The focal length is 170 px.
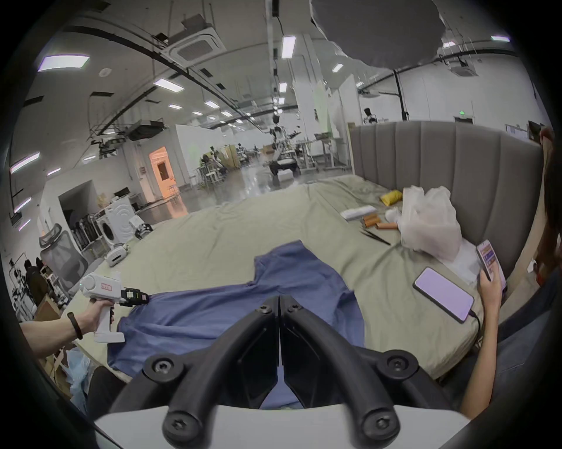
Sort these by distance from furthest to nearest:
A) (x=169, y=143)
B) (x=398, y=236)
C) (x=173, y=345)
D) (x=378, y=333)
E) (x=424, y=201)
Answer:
(x=169, y=143) → (x=398, y=236) → (x=424, y=201) → (x=173, y=345) → (x=378, y=333)

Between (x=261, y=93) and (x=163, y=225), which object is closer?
(x=163, y=225)

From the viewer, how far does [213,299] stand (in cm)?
37.4

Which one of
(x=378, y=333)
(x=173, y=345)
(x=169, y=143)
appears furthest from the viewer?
(x=169, y=143)

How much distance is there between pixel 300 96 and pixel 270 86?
222.6 cm

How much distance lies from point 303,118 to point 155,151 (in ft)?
21.281

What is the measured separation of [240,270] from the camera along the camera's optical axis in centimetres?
48.0

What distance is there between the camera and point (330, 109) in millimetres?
3210

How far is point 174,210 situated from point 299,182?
332.2cm

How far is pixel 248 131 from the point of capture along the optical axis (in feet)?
21.511

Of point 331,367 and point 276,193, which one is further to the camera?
point 276,193

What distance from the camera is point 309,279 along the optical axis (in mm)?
385

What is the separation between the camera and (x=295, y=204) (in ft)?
2.763

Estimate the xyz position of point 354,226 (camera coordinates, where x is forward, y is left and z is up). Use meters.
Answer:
(0.543, -0.254, -0.007)

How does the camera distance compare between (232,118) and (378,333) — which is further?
(232,118)

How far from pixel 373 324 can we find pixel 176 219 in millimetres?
1327

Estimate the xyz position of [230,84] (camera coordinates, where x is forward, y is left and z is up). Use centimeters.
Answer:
(557.4, 229.7, 641.7)

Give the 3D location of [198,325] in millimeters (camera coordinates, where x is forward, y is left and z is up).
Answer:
(314, 196, -236)

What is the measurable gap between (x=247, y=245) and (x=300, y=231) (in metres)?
0.201

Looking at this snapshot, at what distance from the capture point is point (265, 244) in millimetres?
577

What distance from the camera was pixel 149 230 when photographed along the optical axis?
1.061 metres

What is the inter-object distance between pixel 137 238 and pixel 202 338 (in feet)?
3.958

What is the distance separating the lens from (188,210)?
11.455ft
